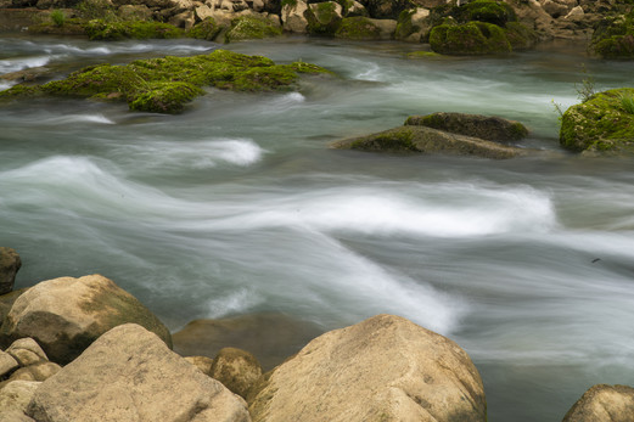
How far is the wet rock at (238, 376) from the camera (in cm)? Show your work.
Opposite edges: (216, 354), (258, 384)
Actual size ≈ 27.4 cm
Apparent size = √((258 − 216)² + (384 − 354)²) = 52 px
Focal length ≈ 650 px
Distance = focal length × actual size / apparent size = 650 × 27.4 / 52 = 342.5 cm
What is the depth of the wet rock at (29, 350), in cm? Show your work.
Opposite edges: (5, 350), (48, 361)
Actual size ≈ 22.2 cm
Apparent size = √((48 − 5)² + (361 − 350)²) = 44 px
Distance = focal length × actual size / apparent size = 650 × 22.2 / 44 = 328.0 cm
